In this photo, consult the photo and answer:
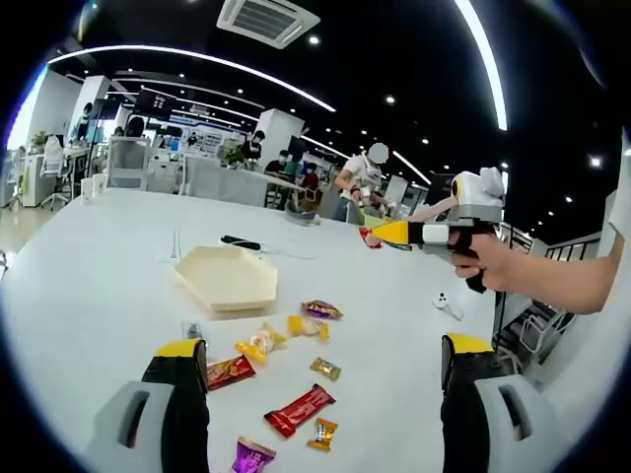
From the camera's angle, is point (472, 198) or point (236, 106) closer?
point (472, 198)

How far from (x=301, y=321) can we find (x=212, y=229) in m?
0.449

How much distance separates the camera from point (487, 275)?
0.214m

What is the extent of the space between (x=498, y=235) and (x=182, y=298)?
1.616 ft

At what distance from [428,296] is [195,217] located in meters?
0.899

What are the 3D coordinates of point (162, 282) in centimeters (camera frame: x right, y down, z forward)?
(-29.3, 7.4, 30.1)

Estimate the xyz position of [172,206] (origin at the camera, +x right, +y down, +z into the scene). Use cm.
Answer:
(-57.8, -14.1, 65.8)

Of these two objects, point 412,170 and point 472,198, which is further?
point 412,170

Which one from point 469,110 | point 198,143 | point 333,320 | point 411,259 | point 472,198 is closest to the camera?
point 472,198

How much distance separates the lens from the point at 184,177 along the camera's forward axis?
5.340ft

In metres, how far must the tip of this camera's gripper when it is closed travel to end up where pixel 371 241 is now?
0.170

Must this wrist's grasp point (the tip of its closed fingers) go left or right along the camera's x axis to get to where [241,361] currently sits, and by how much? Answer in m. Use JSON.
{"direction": "left", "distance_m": 0.099}

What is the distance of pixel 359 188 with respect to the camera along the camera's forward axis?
1615mm

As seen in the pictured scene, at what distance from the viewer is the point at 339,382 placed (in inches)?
9.98

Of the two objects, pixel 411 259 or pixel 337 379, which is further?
pixel 411 259

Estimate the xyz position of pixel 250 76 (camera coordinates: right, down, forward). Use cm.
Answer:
(-153.8, -369.3, 335.6)

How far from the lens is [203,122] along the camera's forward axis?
4857 mm

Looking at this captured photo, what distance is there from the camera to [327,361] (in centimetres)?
29.1

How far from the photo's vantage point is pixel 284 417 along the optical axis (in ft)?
0.555

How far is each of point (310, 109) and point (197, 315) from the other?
19.062ft

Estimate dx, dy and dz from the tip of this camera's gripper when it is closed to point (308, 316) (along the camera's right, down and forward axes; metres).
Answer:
(-0.021, 0.093, 0.261)

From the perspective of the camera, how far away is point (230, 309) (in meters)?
0.308

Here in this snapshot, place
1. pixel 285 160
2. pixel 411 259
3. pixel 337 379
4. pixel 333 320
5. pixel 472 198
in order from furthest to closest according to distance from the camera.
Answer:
pixel 285 160
pixel 411 259
pixel 333 320
pixel 337 379
pixel 472 198

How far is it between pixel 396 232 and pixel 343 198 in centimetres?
153.7

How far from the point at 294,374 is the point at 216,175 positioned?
104.3cm

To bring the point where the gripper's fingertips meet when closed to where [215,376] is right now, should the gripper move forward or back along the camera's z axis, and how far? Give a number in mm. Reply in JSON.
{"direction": "forward", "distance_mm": 61}

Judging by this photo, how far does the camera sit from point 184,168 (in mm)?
1587
